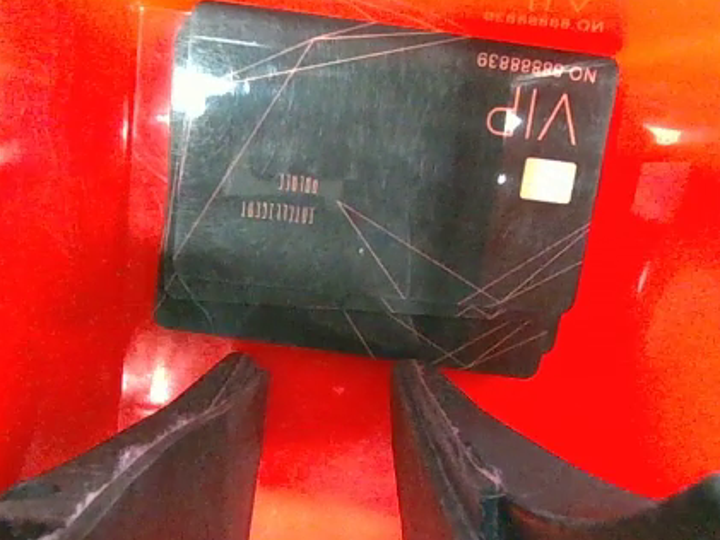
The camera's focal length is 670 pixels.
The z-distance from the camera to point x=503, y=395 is 15 cm.
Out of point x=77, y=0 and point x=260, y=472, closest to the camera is point x=77, y=0.
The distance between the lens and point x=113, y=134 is 12 cm.
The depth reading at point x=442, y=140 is 14 cm.
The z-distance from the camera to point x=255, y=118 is 13 cm.
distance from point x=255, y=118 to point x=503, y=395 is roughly 8 cm
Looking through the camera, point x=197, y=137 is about 13 cm away.
